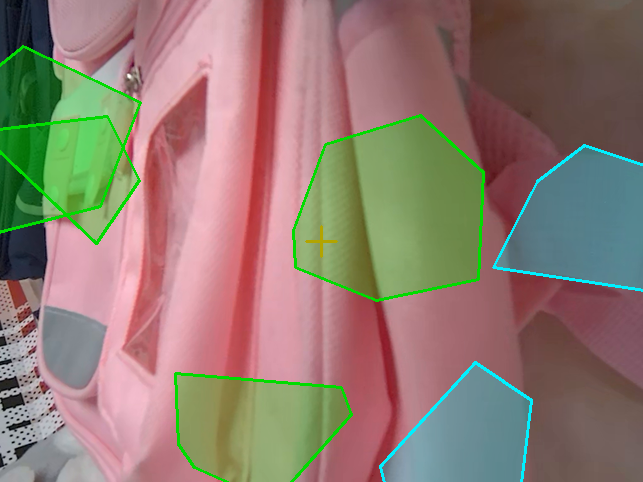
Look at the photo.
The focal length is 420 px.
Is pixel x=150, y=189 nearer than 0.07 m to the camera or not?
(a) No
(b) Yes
(a) No
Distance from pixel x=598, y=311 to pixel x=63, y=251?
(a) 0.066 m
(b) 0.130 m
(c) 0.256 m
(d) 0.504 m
(c) 0.256 m
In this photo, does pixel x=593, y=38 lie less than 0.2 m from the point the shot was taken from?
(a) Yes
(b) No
(a) Yes
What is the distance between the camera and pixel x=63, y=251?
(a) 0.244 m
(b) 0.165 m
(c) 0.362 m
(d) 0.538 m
(a) 0.244 m
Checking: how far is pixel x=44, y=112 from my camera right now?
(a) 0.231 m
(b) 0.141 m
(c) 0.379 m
(c) 0.379 m
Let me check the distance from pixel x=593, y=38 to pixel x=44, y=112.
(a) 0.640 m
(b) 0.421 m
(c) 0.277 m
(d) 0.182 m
(b) 0.421 m
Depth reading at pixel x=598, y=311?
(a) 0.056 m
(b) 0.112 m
(b) 0.112 m
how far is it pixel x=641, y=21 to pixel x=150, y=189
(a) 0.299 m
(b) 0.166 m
(b) 0.166 m
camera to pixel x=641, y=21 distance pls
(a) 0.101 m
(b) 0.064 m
(a) 0.101 m
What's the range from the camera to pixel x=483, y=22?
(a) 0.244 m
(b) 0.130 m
(b) 0.130 m
